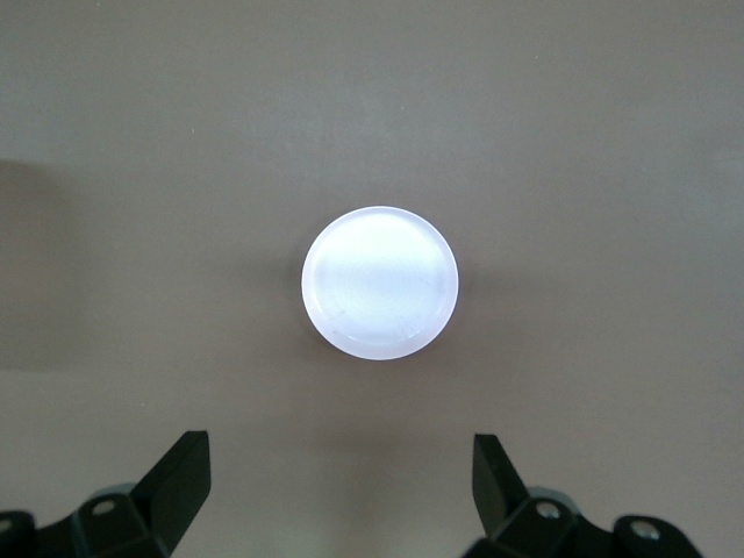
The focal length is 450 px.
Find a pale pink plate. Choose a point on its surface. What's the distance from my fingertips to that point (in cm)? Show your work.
Where the fingertips would meet: at (345, 444), depth ≈ 16.4 cm
Pale pink plate: at (380, 283), depth ≈ 54.1 cm
Ahead = object depth - fingertip depth = 54.1 - 16.4 = 37.7 cm
Right of the fingertips ≈ 1.8 cm
Down from the fingertips ≈ -5.7 cm
Total distance = √(ahead² + right² + down²) = √(37.7² + 1.8² + (-5.7)²) = 38.2 cm
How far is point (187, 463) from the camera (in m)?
0.13
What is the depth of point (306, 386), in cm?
57.3
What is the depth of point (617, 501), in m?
0.60
